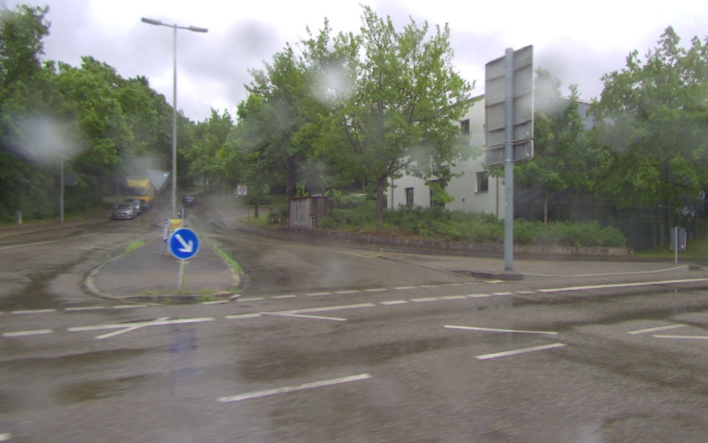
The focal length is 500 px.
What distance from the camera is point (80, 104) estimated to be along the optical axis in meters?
40.1

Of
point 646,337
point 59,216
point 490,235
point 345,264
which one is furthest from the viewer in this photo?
point 59,216

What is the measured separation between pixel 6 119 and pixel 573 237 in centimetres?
3068

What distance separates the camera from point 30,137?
100.0ft

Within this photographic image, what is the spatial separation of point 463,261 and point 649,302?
274 inches

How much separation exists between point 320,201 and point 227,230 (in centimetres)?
2536

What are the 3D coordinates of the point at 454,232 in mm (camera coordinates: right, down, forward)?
(5691, 614, 28344)

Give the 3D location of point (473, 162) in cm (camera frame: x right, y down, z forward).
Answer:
(828, -390, 3476)

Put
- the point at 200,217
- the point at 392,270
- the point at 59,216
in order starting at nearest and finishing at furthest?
the point at 200,217
the point at 392,270
the point at 59,216

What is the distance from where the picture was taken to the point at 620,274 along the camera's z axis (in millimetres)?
13817

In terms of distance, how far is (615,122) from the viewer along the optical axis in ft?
89.7

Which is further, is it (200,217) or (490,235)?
(490,235)

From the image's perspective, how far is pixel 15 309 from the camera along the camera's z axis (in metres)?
7.42

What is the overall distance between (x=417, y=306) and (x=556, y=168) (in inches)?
896

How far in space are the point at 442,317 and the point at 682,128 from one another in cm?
2579

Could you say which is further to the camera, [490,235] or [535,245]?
[490,235]

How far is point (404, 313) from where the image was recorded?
7.71 metres

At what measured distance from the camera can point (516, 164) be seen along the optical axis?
2639cm

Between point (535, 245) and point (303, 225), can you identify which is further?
point (303, 225)

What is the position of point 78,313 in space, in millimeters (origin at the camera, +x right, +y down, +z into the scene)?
(-4123, 1328, 7484)

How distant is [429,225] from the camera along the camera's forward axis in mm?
30013

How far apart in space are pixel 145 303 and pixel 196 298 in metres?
0.96

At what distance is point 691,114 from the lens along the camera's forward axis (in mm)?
25273
